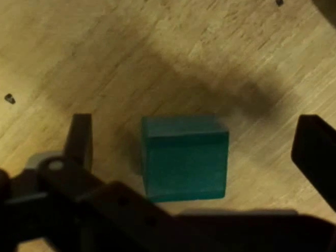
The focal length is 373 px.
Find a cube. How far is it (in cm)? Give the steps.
Position in the image: (186, 165)
Endpoints: (141, 159), (227, 157)
Size in the image = √((227 − 141)² + (159 − 157)²) = 86 px
Real size ≈ 4.0 cm
Depth = focal length × real size ÷ size in the image = 373 × 4.0 ÷ 86 = 17.3 cm
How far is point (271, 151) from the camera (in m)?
0.21
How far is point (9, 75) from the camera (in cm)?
19.1
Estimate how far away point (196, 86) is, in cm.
19.7
